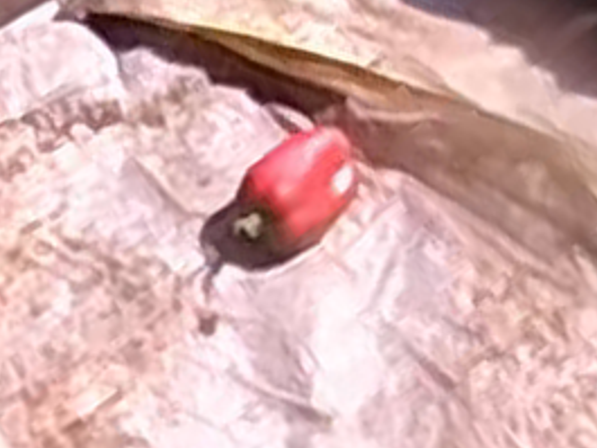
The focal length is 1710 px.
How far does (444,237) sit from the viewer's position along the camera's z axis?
1.294m

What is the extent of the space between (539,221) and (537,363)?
0.381ft

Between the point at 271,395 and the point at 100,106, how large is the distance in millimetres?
282

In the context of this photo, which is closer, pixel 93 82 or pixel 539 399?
pixel 539 399

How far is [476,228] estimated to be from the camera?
1.295 m

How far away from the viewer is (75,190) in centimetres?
130.5

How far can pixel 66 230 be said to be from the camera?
4.223ft

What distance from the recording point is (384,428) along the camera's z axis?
3.942 ft

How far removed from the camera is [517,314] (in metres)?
1.256

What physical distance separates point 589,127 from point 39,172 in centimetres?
42.3

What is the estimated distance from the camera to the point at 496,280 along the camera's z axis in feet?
4.176

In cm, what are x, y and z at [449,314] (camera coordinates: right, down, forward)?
(11.1, 6.6, 125.9)

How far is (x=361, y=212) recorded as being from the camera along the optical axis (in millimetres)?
1293

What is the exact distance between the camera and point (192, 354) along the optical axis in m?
1.226

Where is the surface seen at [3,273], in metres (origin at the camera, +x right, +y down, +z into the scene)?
(-0.216, 0.036, 1.265)

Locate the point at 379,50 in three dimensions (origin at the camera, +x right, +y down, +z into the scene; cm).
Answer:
(6.5, -13.8, 135.7)

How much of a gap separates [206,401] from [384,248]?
184 mm

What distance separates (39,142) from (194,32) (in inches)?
5.83

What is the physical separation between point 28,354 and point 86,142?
0.186 meters

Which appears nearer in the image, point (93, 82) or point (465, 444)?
point (465, 444)
